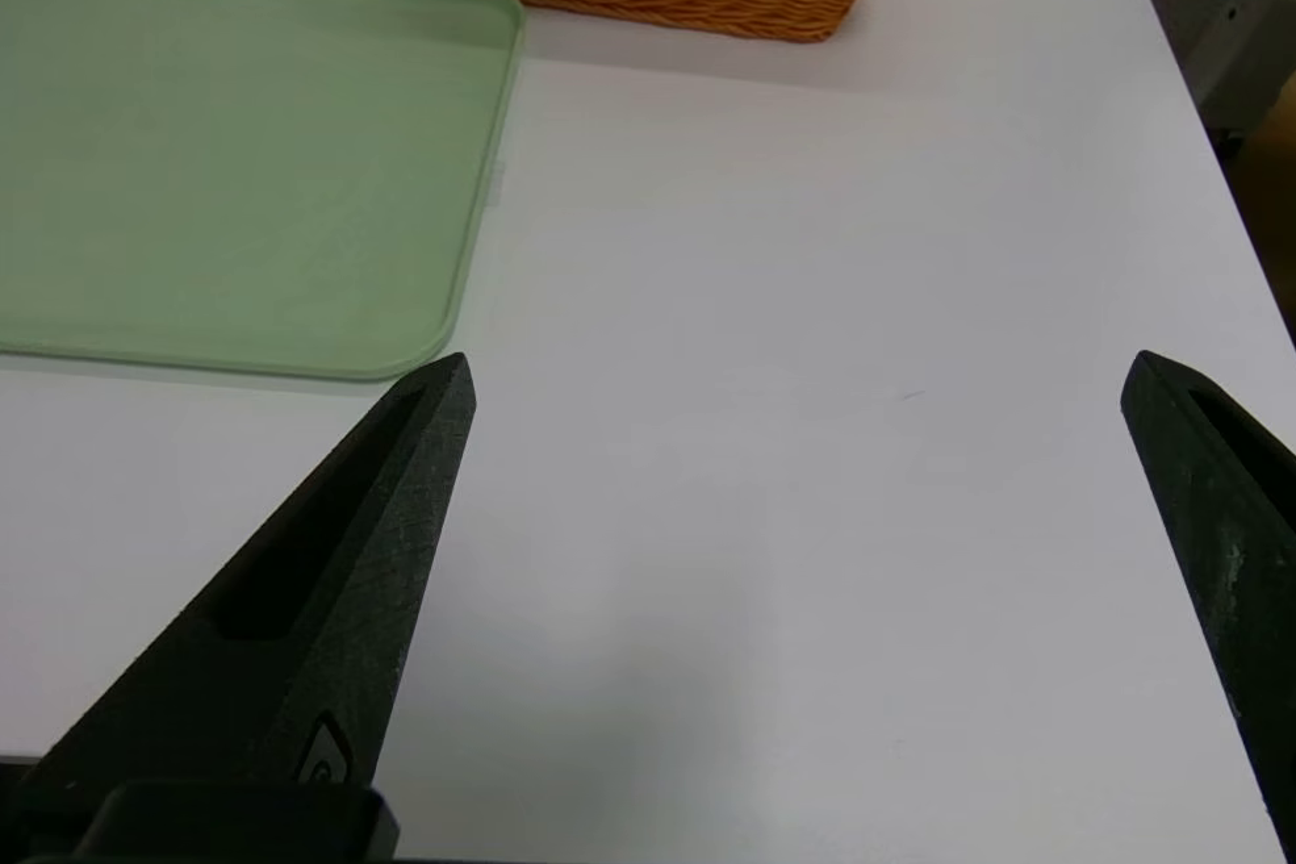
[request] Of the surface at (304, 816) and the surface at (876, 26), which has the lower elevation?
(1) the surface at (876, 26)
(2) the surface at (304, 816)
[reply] 1
